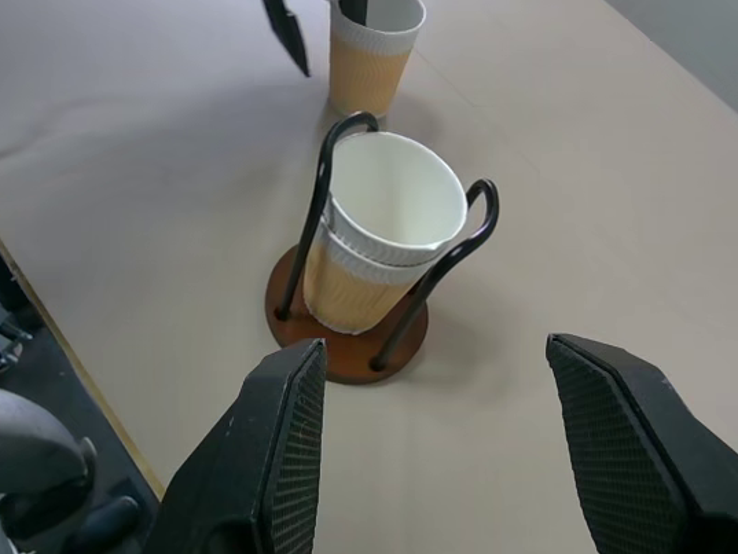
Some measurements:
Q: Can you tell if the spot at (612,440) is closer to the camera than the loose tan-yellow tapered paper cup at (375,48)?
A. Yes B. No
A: A
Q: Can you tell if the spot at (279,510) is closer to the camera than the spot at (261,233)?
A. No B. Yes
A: B
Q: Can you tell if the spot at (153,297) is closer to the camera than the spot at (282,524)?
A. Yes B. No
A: B
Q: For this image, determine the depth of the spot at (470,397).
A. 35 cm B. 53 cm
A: A
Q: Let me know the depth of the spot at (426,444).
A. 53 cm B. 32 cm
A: B
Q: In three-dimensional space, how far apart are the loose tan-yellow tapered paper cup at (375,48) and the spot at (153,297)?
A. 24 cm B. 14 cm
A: A
